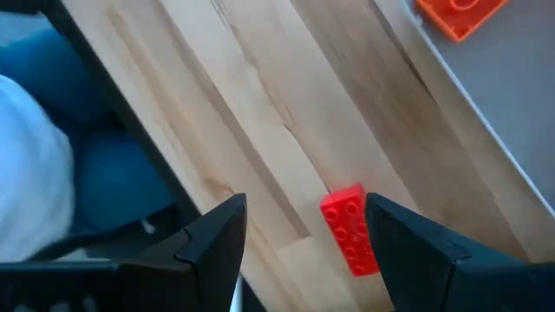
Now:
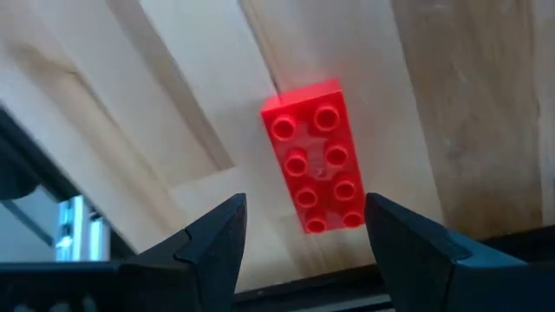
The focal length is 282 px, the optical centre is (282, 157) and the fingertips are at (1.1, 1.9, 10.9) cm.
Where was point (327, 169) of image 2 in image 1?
[358, 236]
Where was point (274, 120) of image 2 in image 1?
[325, 210]
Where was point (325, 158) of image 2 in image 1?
[356, 230]
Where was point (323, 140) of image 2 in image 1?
[353, 220]
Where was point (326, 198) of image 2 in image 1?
[360, 253]
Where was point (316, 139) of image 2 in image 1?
[349, 220]
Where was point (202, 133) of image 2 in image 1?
[291, 216]
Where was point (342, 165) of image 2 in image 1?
[366, 234]
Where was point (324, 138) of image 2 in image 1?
[353, 219]
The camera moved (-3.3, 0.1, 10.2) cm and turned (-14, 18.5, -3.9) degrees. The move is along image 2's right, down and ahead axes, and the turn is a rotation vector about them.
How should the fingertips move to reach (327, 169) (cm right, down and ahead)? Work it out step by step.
Match in image 1: (358, 236)
Lens distortion: small
Without the rotation = (358, 236) rotated by (14, -18.5, 3.9) degrees = (261, 165)
Shift in x = 261 - 327 = -66 px
Pixels from centre = 261 - 282 = -21 px
Depth = (focal length * move right - pixels from centre * move ahead) / shift = (282 * (-3.3) - (-21) * 10.2) / (-66) = (-930.6 - (-214.2)) / (-66) = -716.4 / (-66) = 10.9 cm
Right of the camera = (x - centre x) * depth / focal length = (327 - 282) * 10.9 / 282 = 1.7 cm
Down from the camera = (y - centre y) * depth / focal length = (169 - 157) * 10.9 / 282 = 0.5 cm
Offset = (right, down, depth) - fingertips = (1.7, 0.5, 10.9) - (1.1, 1.9, 10.9) = (0.6, -1.4, 0.0) cm
Between the fingers? maybe
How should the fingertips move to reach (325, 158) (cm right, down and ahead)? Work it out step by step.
Match in image 1: (356, 230)
Lens distortion: small
Without the rotation = (356, 230) rotated by (14, -18.5, 3.9) degrees = (260, 160)
Shift in x = 260 - 325 = -65 px
Pixels from centre = 260 - 282 = -22 px
Depth = (focal length * move right - pixels from centre * move ahead) / shift = (282 * (-3.3) - (-22) * 10.2) / (-65) = (-930.6 - (-224.4)) / (-65) = -706.2 / (-65) = 10.9 cm
Right of the camera = (x - centre x) * depth / focal length = (325 - 282) * 10.9 / 282 = 1.7 cm
Down from the camera = (y - centre y) * depth / focal length = (158 - 157) * 10.9 / 282 = 0.0 cm
Offset = (right, down, depth) - fingertips = (1.7, 0.0, 10.9) - (1.1, 1.9, 10.9) = (0.6, -1.9, 0.0) cm
Between the fingers? maybe
